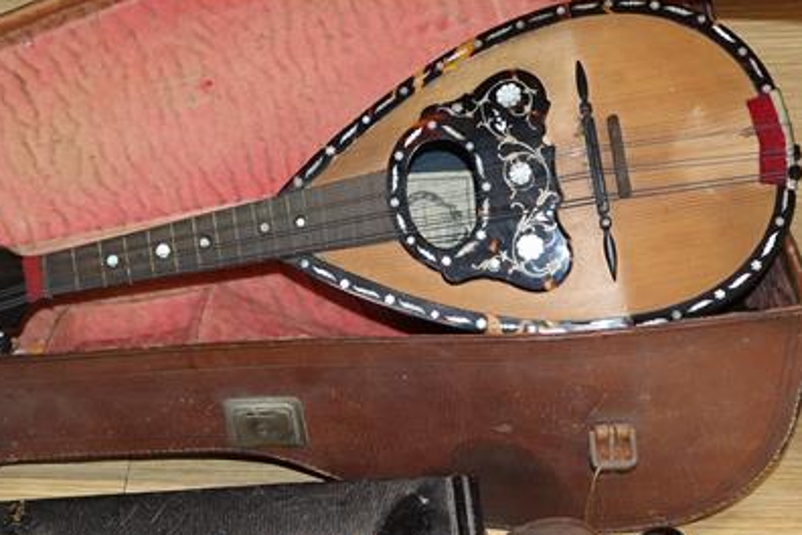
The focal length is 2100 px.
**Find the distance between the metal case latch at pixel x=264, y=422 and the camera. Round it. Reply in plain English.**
The picture puts the metal case latch at pixel x=264, y=422 at a depth of 1.3 m.

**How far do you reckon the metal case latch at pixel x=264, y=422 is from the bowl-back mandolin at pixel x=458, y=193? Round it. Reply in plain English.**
The actual distance between the metal case latch at pixel x=264, y=422 and the bowl-back mandolin at pixel x=458, y=193 is close to 0.2 m.

